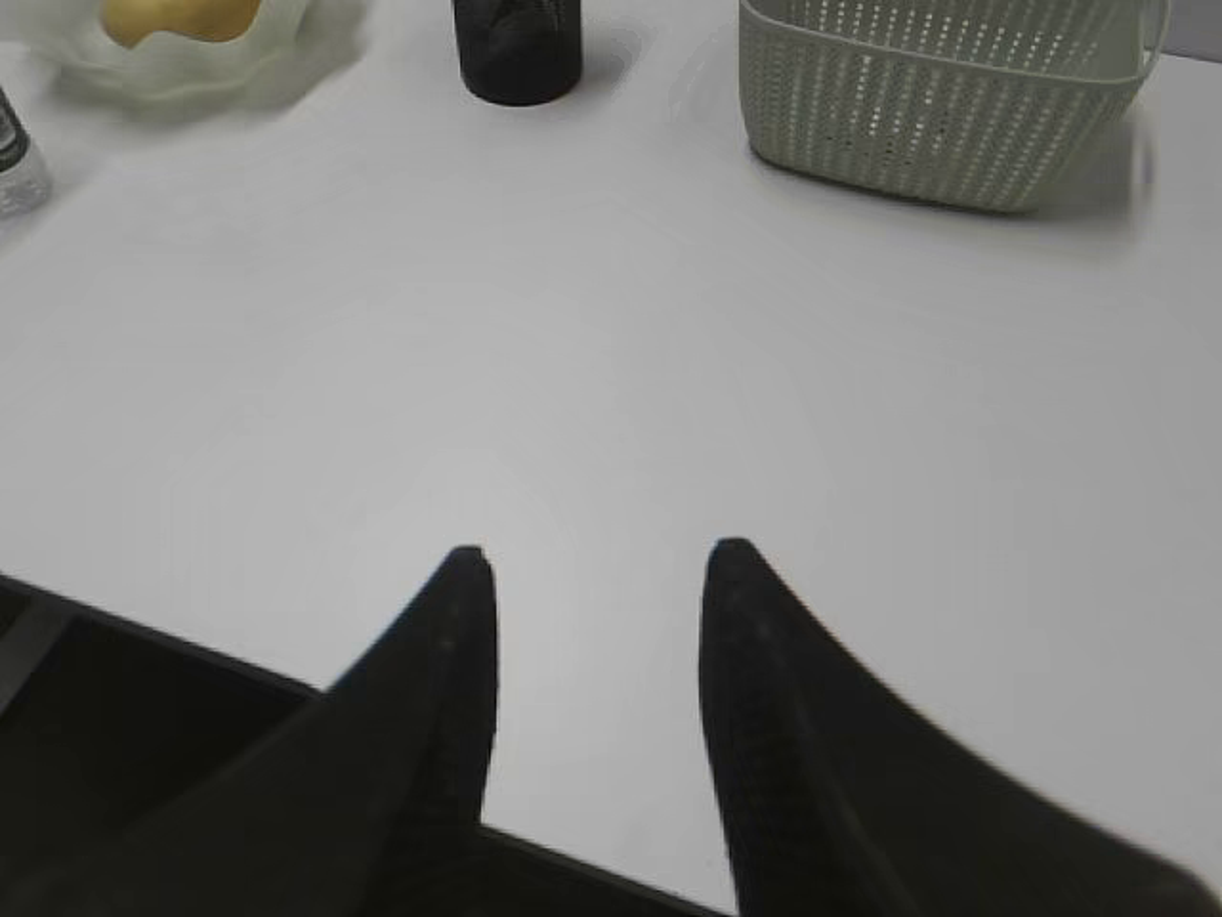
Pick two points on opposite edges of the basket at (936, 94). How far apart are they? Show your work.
Physical size ≈ 18.7 cm
Edges: (741, 106), (1129, 106)
Size in pixels = 1129 - 741 = 388 px
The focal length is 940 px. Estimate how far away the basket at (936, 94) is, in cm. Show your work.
Depth = focal length × physical size / size in pixels = 940 × 18.7 / 388 = 45.3 cm
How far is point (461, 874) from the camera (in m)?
0.10
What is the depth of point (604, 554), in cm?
38.0
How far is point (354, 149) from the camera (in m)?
0.54
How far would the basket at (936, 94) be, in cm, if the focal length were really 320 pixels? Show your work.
Depth = focal length × physical size / size in pixels = 320 × 18.7 / 388 = 15.4 cm
